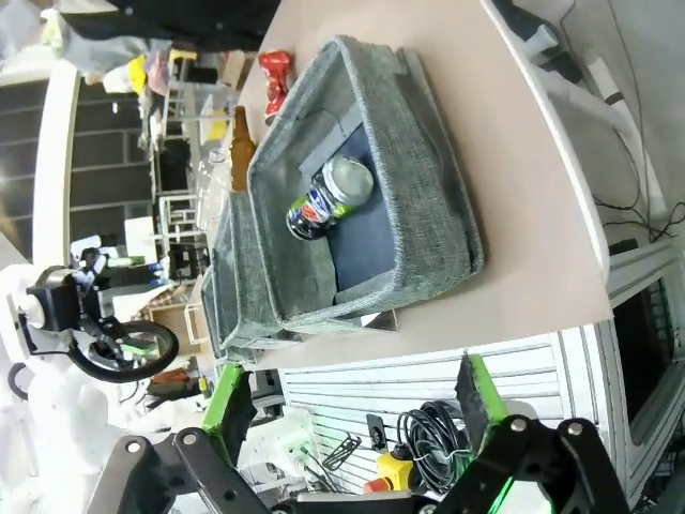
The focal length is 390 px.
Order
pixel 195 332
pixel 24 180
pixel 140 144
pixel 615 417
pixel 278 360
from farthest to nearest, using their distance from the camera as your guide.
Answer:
pixel 140 144, pixel 24 180, pixel 195 332, pixel 278 360, pixel 615 417

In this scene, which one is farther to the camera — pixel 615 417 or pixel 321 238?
pixel 321 238

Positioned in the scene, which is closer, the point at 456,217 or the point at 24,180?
the point at 456,217

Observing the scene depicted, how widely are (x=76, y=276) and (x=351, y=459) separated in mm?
740

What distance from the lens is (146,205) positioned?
5.526 meters

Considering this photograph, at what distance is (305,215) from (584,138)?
760mm

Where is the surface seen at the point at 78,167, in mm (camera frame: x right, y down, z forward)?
(-4088, -1499, 4927)

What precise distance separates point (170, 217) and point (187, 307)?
3134 mm

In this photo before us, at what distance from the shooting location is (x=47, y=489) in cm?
216.4

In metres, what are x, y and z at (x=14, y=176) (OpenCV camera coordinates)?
(-4.779, -1.285, 4.105)

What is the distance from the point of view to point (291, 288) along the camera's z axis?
1.675 feet

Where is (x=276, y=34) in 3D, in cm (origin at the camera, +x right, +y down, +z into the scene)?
(-11.6, -40.1, 59.2)

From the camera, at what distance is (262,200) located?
51.2 cm

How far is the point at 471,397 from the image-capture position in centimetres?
12.1

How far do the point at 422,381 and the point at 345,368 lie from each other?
0.856 feet

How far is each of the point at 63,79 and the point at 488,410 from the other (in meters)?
6.927

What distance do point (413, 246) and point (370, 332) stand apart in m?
0.215

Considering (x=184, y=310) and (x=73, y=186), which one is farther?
(x=73, y=186)

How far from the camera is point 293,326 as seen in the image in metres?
0.440

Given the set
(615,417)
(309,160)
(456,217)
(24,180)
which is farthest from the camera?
(24,180)

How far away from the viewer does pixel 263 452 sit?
985 mm

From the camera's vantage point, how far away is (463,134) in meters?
0.292

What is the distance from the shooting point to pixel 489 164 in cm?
27.6
